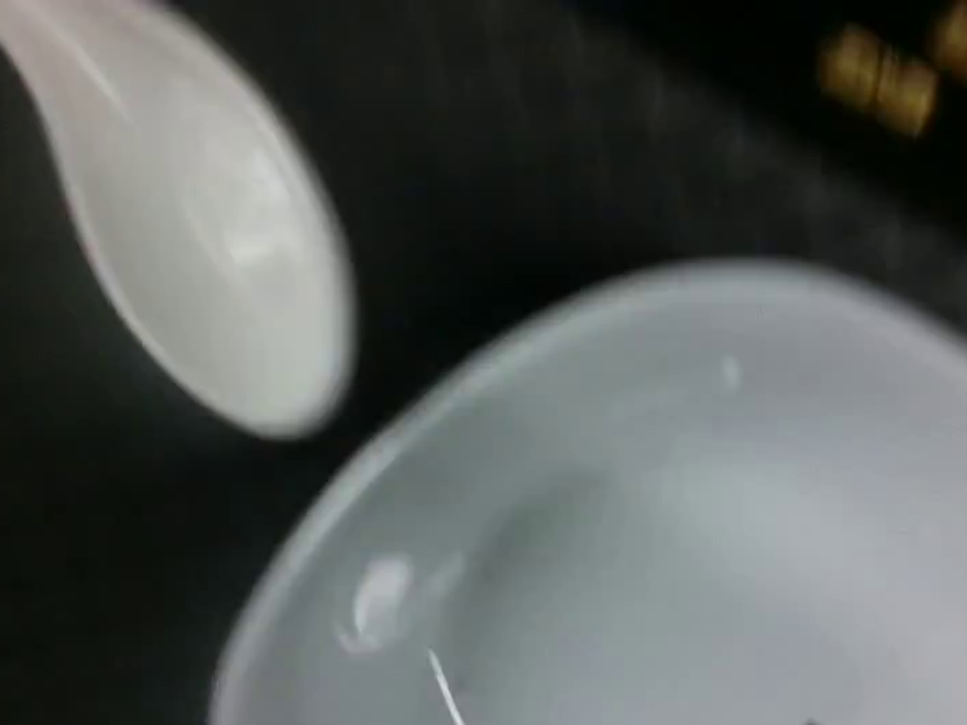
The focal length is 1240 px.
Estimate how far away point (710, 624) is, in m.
0.194
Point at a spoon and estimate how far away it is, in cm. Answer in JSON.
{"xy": [199, 234], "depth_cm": 18.1}
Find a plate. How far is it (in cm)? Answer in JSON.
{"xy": [690, 576], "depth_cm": 19.2}
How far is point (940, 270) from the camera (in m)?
0.192
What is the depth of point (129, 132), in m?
0.177
